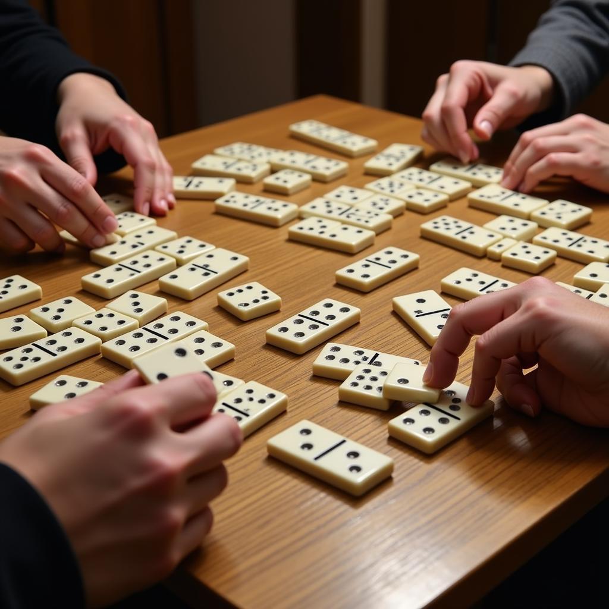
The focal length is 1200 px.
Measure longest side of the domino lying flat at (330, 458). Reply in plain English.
Looks like 4.6 centimeters.

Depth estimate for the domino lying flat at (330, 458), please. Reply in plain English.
45.3 centimeters.

